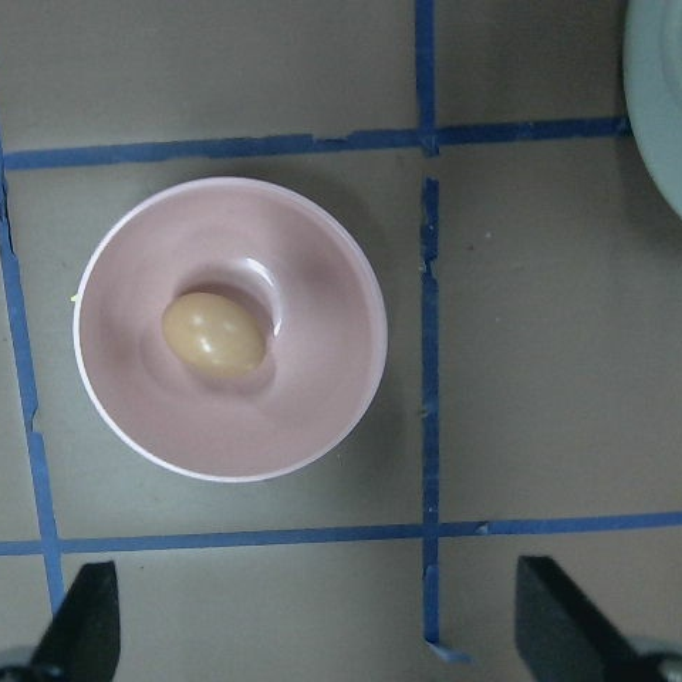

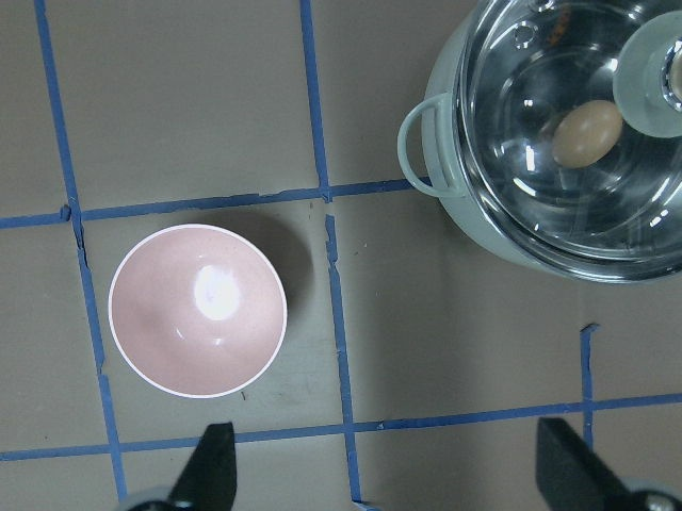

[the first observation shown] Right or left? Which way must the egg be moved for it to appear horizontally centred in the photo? Right
